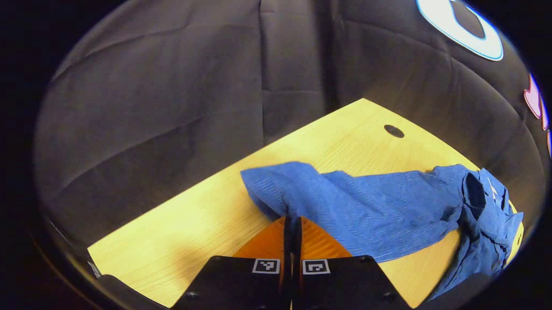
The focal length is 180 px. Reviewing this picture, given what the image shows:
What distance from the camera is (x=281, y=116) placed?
2.230 ft

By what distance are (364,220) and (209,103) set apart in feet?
1.76

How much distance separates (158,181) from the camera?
0.52 m

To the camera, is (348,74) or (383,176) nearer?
(383,176)

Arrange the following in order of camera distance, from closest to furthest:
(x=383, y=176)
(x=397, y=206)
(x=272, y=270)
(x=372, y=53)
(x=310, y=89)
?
1. (x=272, y=270)
2. (x=397, y=206)
3. (x=383, y=176)
4. (x=372, y=53)
5. (x=310, y=89)

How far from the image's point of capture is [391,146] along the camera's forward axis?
0.30 metres

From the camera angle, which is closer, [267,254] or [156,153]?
[267,254]

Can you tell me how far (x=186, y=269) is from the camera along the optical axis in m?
0.12

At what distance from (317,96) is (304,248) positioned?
25.28 inches

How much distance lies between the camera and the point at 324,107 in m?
0.66

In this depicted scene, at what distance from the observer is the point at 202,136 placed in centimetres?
55.4

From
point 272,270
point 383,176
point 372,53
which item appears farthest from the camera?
point 372,53

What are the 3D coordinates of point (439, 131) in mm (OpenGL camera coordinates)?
(480, 85, -337)

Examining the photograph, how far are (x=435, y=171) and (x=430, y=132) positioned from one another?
0.806 ft

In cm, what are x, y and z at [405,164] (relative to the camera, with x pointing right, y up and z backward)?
(24.3, -1.8, -26.0)

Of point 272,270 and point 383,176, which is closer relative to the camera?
point 272,270

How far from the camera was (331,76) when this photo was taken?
1.771 feet

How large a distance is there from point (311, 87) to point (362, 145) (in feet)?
1.36

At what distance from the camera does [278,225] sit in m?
0.12

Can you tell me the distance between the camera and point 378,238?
14.4 centimetres

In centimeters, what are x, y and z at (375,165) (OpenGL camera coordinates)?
(16.5, -2.0, -25.3)

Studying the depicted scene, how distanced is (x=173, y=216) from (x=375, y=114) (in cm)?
49.9

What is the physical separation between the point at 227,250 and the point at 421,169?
36.1 centimetres
